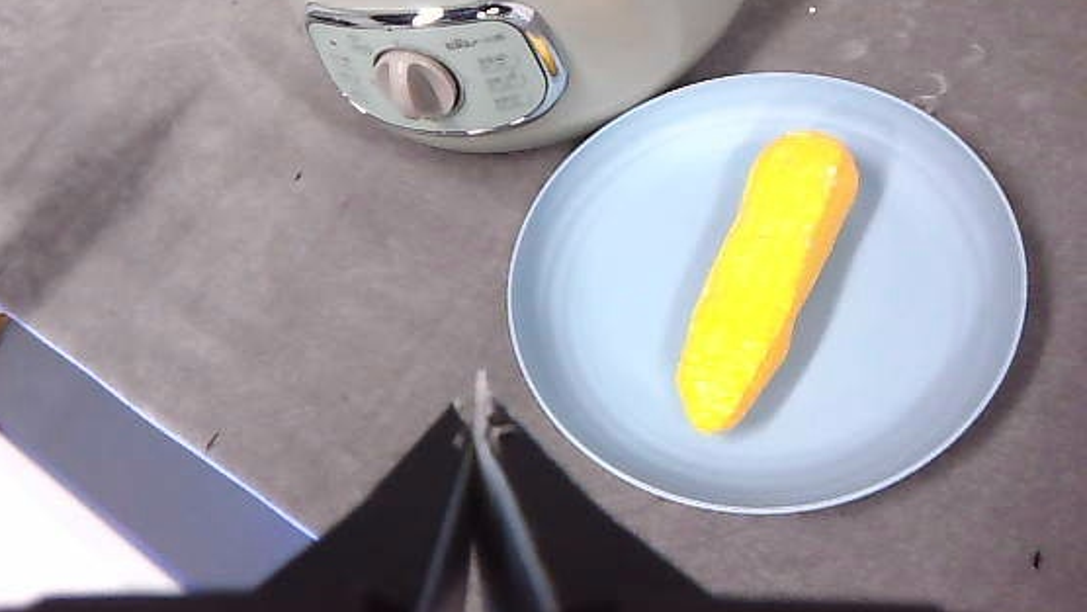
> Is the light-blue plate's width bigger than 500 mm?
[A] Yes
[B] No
B
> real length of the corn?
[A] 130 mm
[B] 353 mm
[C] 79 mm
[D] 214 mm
A
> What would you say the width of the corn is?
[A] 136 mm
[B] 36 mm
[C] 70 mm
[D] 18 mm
B
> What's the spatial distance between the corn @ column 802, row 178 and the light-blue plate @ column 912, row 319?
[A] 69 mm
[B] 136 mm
A
